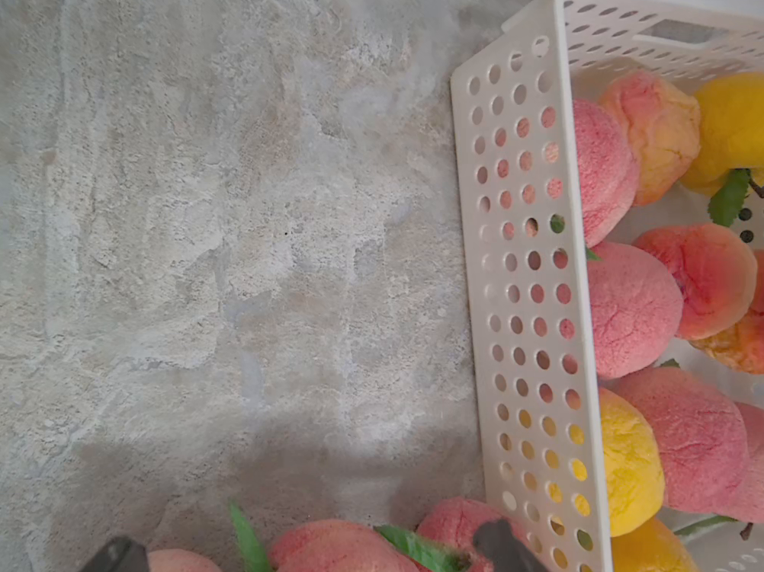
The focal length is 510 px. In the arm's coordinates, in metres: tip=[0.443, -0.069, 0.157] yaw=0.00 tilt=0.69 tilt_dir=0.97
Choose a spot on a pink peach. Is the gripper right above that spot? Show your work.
Pink peach: at (636, 298)
Going straight down, the gripper lands at: (185, 411)
Error right in the image ≈ 0.201 m
Error up in the image ≈ 0.045 m
Image right, in the arm's axes = (cos(yaw), sin(yaw)) = (cos(0.00), sin(0.00)) = (1.000, 0.000)
Image up, in the arm's axes = (-sin(yaw), cos(yaw)) = (0.000, 1.000)
Move = error right × image right + error up × image up = 0.201 × (1.000, 0.000) + 0.045 × (0.000, 1.000) = (0.201, 0.045) m
New position = tip + move = (0.443, -0.069) + (0.201, 0.045) = (0.644, -0.024) m
Length of the move = √(0.201² + 0.045²) = 0.206 m
Lined up (within 0.02 m)? 0.206 ≥ 0.02, so no
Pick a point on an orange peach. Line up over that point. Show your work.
Orange peach: at (701, 254)
Going straight down, the gripper lands at: (185, 411)
Error right in the image ≈ 0.263 m
Error up in the image ≈ 0.067 m
Image right, in the arm's axes = (cos(yaw), sin(yaw)) = (cos(0.00), sin(0.00)) = (1.000, 0.000)
Image up, in the arm's axes = (-sin(yaw), cos(yaw)) = (0.000, 1.000)
Move = error right × image right + error up × image up = 0.263 × (1.000, 0.000) + 0.067 × (0.000, 1.000) = (0.263, 0.067) m
New position = tip + move = (0.443, -0.069) + (0.263, 0.067) = (0.706, -0.002) m
Length of the move = √(0.263² + 0.067²) = 0.271 m
Lined up to begin with (within 0.02 m)? 0.271 ≥ 0.02, so no
